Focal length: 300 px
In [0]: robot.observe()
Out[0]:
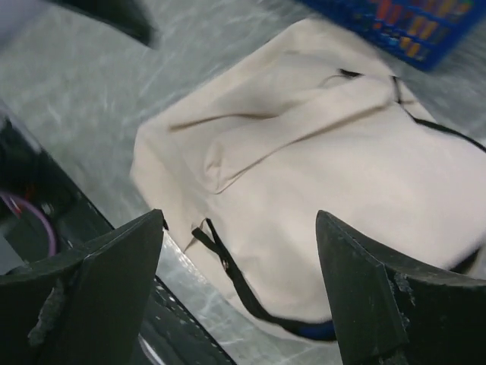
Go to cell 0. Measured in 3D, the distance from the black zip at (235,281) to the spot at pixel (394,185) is 165 mm.
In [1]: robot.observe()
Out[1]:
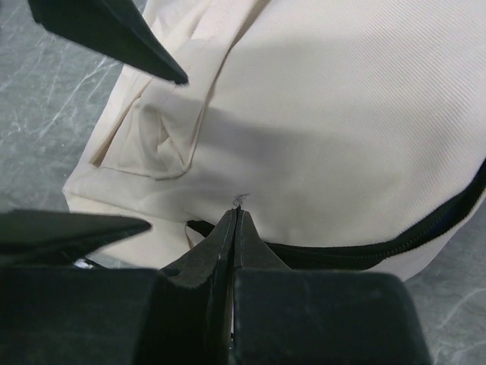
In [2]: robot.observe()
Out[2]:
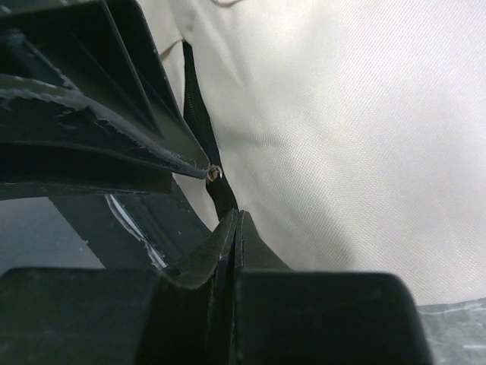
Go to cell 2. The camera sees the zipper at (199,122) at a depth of 178 mm.
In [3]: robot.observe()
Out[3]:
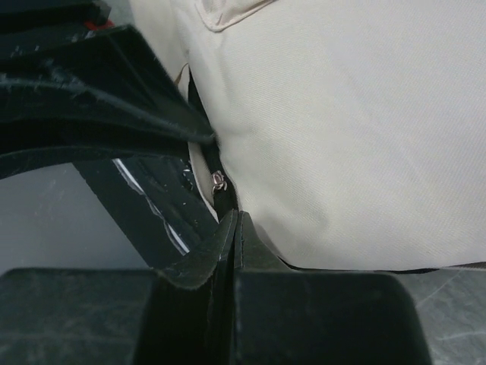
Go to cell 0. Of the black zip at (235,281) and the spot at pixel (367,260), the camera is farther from the black zip at (235,281).
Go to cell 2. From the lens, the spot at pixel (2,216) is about 297 mm away.
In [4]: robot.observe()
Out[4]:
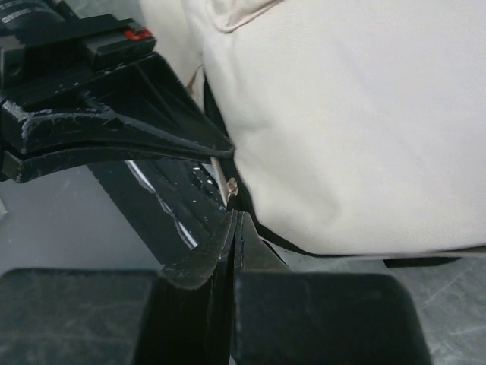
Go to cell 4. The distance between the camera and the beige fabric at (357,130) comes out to 141 mm.
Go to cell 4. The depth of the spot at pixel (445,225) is 122 mm.
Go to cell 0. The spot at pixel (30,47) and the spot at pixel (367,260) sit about 663 mm from each other.
